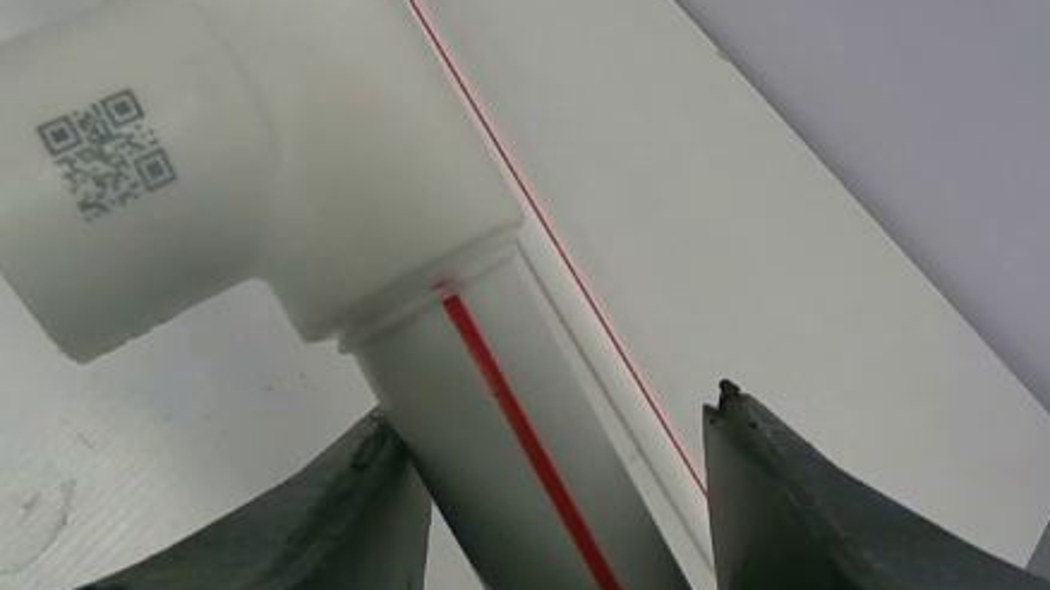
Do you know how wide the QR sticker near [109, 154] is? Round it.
1 centimetre
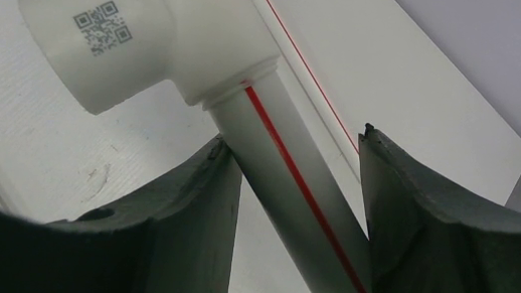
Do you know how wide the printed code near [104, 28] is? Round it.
1 centimetre
